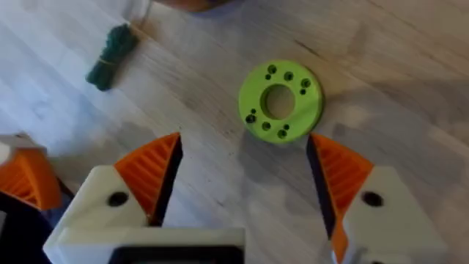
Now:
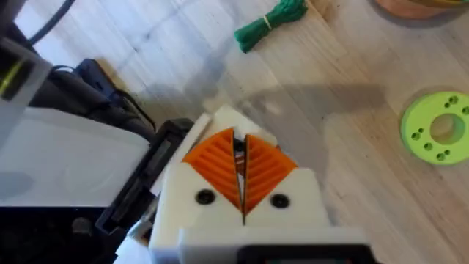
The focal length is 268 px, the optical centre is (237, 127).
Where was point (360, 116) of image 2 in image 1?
[209, 115]
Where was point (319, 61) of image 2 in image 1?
[160, 76]
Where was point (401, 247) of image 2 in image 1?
[300, 248]
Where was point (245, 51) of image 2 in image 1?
[102, 90]
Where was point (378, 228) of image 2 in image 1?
[268, 230]
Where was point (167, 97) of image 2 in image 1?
[67, 148]
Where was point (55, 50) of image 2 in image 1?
out of view
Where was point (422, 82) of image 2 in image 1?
[251, 61]
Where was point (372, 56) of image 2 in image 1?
[199, 54]
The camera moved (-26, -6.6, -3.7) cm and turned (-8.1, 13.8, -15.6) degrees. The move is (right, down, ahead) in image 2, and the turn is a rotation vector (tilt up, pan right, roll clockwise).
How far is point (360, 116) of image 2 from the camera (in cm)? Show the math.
In image 1: (209, 115)
Lens distortion: small
Without the rotation = (209, 115) rotated by (8.1, -13.8, 15.6) degrees = (150, 58)
Shift in x = 150 - 360 = -210 px
Pixels from centre = 150 - 237 = -87 px
Depth = (focal length * move right - pixels from centre * move ahead) / shift = (268 * (-26) - (-87) * (-3.7)) / (-210) = (-6968 - 321.9) / (-210) = -7289.9 / (-210) = 34.7 cm
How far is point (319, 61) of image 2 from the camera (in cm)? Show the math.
In image 1: (160, 76)
Lens distortion: small
Without the rotation = (160, 76) rotated by (8.1, -13.8, 15.6) degrees = (104, -4)
Shift in x = 104 - 319 = -215 px
Pixels from centre = 104 - 237 = -133 px
Depth = (focal length * move right - pixels from centre * move ahead) / shift = (268 * (-26) - (-133) * (-3.7)) / (-215) = (-6968 - 492.1) / (-215) = -7460.1 / (-215) = 34.7 cm
